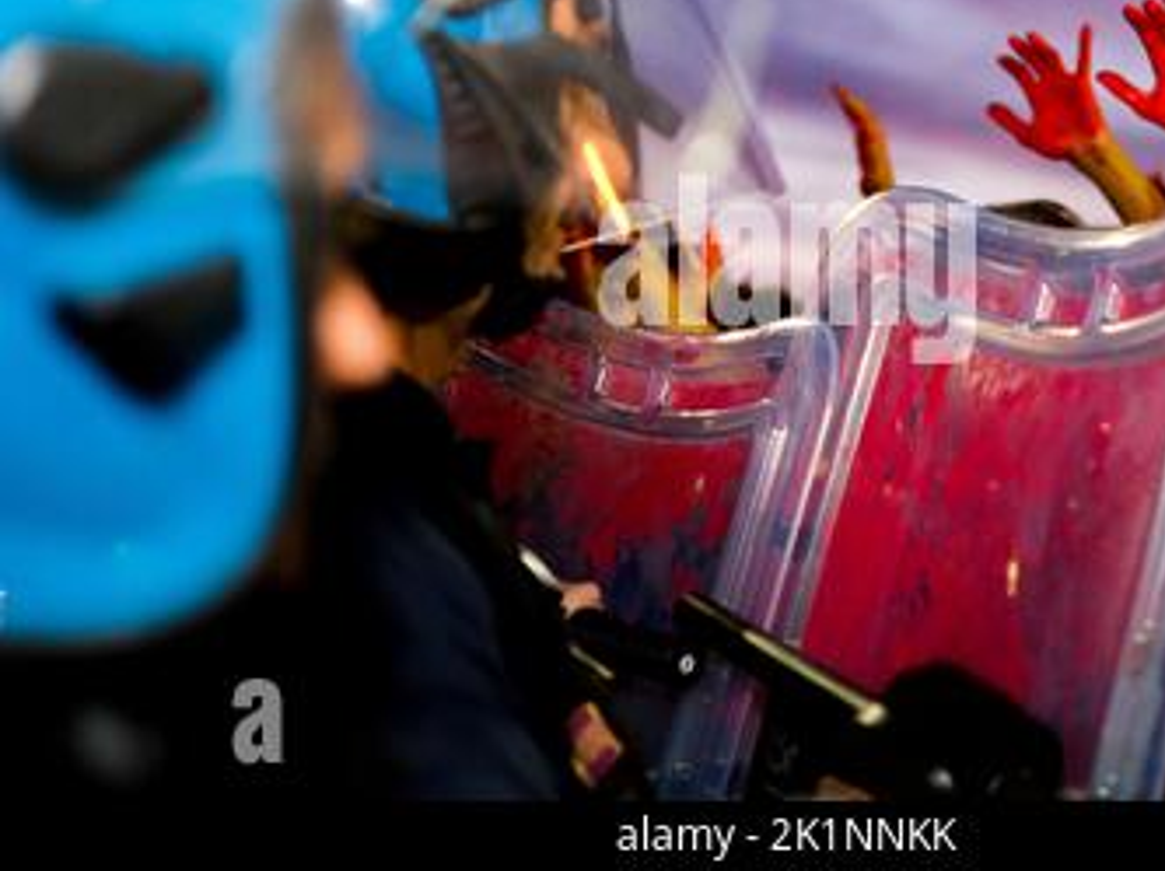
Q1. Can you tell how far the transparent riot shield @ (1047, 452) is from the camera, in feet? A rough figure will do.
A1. 8

